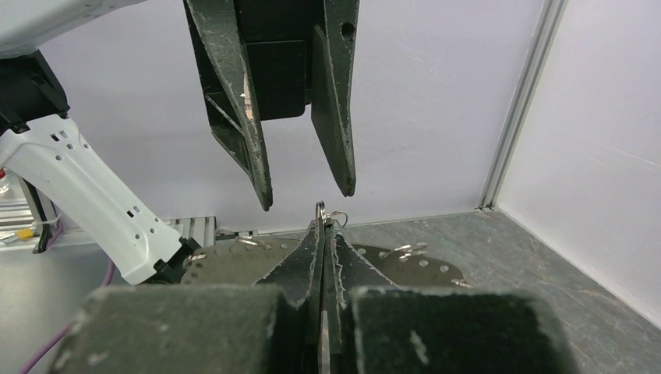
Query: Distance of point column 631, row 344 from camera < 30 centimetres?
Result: No
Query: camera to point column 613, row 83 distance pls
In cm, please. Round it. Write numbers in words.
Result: Sixty-three centimetres
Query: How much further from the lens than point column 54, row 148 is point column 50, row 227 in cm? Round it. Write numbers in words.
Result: Twenty-eight centimetres
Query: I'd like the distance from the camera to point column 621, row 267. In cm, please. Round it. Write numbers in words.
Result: Sixty-three centimetres
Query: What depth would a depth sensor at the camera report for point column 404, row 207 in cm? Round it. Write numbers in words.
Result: Eighty-eight centimetres
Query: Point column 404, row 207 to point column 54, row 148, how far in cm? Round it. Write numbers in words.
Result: Seventy-three centimetres
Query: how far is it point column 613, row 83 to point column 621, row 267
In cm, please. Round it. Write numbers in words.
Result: Thirty-five centimetres
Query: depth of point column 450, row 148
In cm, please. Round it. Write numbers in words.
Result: Eighty-three centimetres
